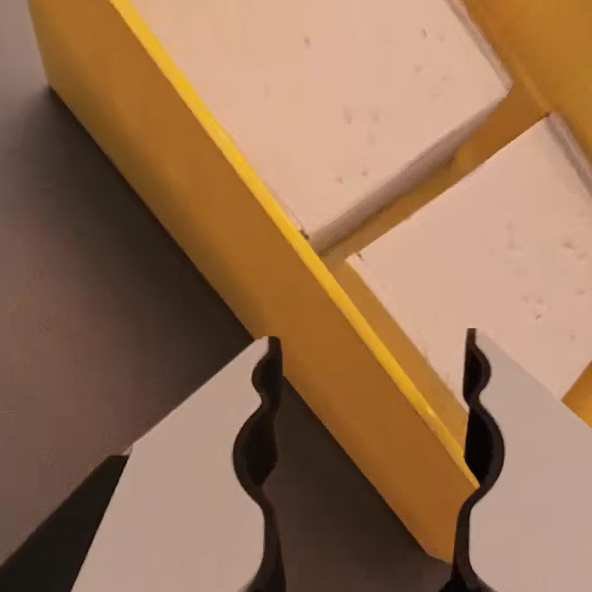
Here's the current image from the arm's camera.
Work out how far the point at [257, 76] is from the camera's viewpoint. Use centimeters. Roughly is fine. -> 22 centimeters
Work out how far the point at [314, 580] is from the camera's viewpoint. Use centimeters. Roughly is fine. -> 22 centimeters
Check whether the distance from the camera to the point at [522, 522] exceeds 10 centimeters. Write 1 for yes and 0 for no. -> 0
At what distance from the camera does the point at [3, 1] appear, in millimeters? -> 262 millimeters
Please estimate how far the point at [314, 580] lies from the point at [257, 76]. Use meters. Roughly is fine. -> 0.20 meters
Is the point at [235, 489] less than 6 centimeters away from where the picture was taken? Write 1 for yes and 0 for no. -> 0
